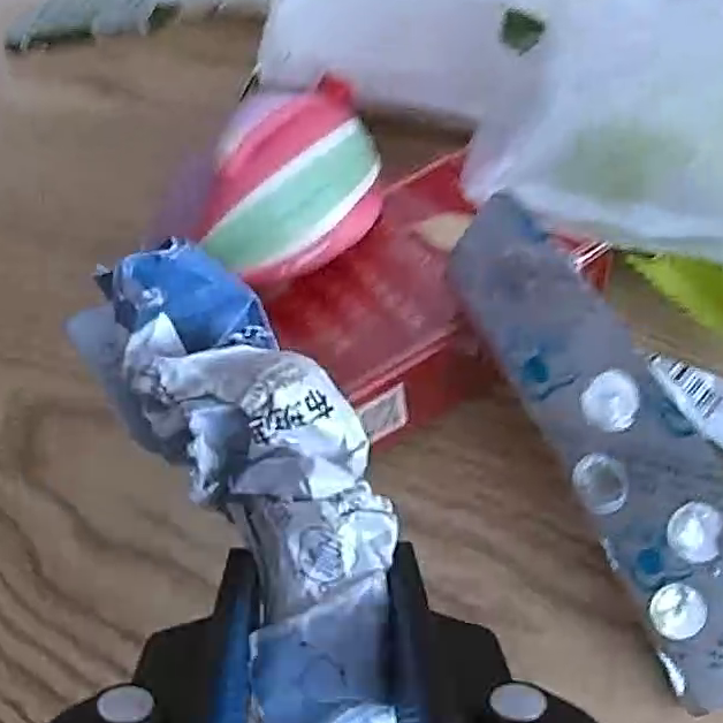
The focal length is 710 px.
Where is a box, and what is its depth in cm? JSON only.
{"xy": [378, 314], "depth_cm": 16.4}
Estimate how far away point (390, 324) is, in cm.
16.2
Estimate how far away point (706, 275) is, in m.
0.15
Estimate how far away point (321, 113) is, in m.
0.16
